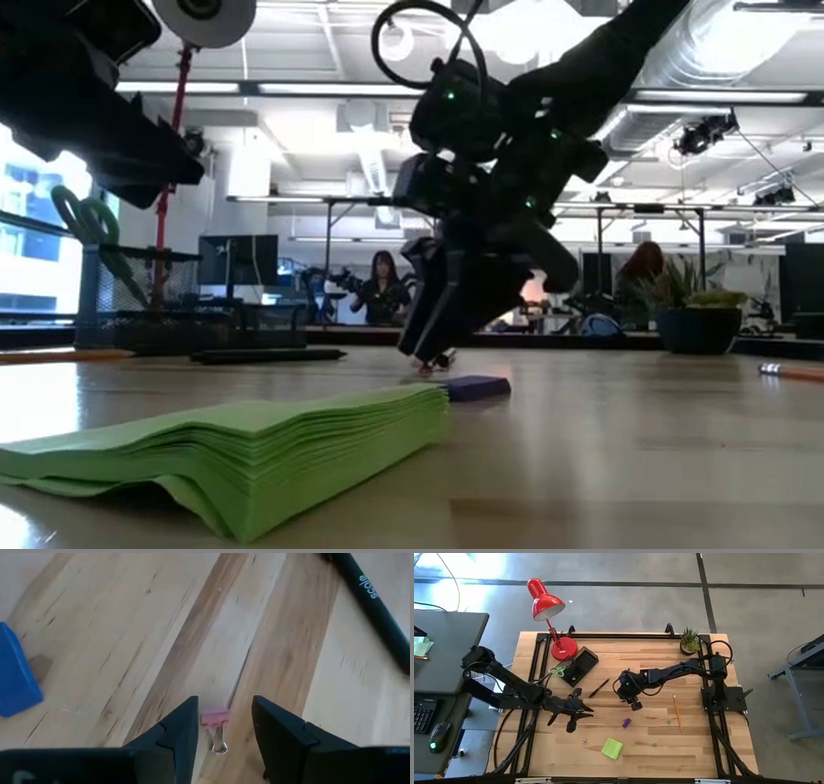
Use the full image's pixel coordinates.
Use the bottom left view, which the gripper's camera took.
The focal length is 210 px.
Input: sideways move needed to align with the small pink binder clip @ (x=214, y=718), in cm? Leave out the unit. Positive means right.
Output: -0.7
Input: Estimate the camera's range to the small pink binder clip @ (x=214, y=718). In cm, please. Leave out the unit.
Output: 11.8
Input: by how far is the small pink binder clip @ (x=214, y=718) above or below the gripper axis in the wrist cam image
In cm, please. Leave out the unit. Positive means down.
Output: 1.2
